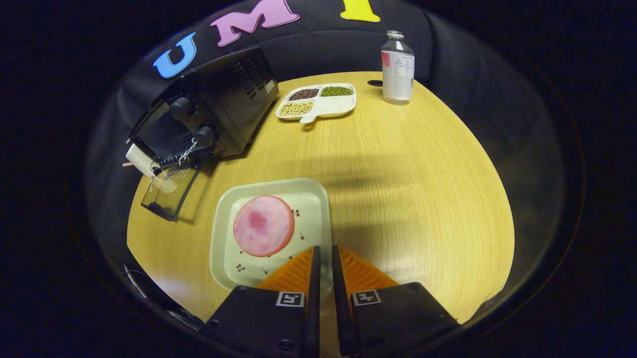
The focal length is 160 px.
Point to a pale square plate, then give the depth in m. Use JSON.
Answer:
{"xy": [224, 219], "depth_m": 0.190}

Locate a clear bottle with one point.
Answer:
[397,67]

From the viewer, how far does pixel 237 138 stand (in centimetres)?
22.0

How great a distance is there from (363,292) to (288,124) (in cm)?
31.0

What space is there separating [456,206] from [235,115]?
338 millimetres

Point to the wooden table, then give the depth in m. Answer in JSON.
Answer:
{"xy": [423, 174], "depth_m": 0.179}

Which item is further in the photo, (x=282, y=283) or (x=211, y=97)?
(x=211, y=97)

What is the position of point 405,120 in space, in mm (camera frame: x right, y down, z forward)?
(143, -130, 238)

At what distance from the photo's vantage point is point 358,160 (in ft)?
0.687

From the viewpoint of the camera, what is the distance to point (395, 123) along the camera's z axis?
0.238 m

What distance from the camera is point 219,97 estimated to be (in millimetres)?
159

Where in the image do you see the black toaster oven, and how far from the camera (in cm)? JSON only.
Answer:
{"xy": [219, 99], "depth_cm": 16.0}

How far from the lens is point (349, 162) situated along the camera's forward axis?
0.211 m

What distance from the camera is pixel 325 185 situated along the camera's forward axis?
20.0 cm

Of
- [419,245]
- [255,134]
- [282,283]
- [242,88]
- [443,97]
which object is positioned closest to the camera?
[282,283]

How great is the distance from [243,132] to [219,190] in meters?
0.117

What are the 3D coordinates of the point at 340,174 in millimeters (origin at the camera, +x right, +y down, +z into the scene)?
(21, -15, 203)

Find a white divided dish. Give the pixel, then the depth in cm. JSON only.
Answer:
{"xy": [318, 102], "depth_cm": 28.0}

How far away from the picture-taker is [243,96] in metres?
0.211

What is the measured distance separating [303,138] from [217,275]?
26.5 cm

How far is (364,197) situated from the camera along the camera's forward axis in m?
0.180

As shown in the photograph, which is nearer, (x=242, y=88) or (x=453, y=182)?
(x=453, y=182)
